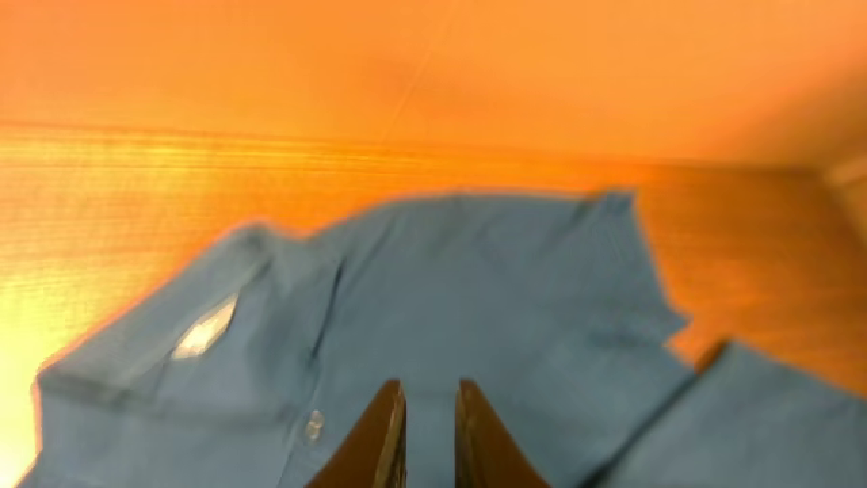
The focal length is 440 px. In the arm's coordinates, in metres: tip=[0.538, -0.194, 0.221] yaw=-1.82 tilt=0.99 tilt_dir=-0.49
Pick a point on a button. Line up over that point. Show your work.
Button: pixel (314, 423)
Going straight down, the gripper lands at: (306, 452)
Error right in the picture ≈ 0.003 m
Error up in the picture ≈ 0.017 m
Picture right, in the arm's axes = (cos(yaw), sin(yaw)) = (cos(-1.82), sin(-1.82)) = (-0.247, -0.969)
Picture up, in the arm's axes = (-sin(yaw), cos(yaw)) = (0.969, -0.247)
Move = error right · picture right + error up · picture up = 0.003 · (-0.247, -0.969) + 0.017 · (0.969, -0.247) = (0.016, -0.007) m
Target = tip + move = (0.538, -0.194) + (0.016, -0.007) = (0.554, -0.201) m
Length of the move = √(0.016² + (-0.007)²) = 0.017 m
Lined up before moving (within 0.02 m)? 0.017 < 0.02, so yes
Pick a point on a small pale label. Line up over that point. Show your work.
Small pale label: pixel (203, 330)
Going straight down, the gripper lands at: (306, 452)
Error right in the picture ≈ -0.078 m
Error up in the picture ≈ 0.072 m
Picture right, in the arm's axes = (cos(yaw), sin(yaw)) = (cos(-1.82), sin(-1.82)) = (-0.247, -0.969)
Picture up, in the arm's axes = (-sin(yaw), cos(yaw)) = (0.969, -0.247)
Move = error right · picture right + error up · picture up = -0.078 · (-0.247, -0.969) + 0.072 · (0.969, -0.247) = (0.089, 0.058) m
Target = tip + move = (0.538, -0.194) + (0.089, 0.058) = (0.627, -0.136) m
Length of the move = √(0.089² + 0.058²) = 0.106 m
Lined up before moving (within 0.02 m)? 0.106 ≥ 0.02, so no
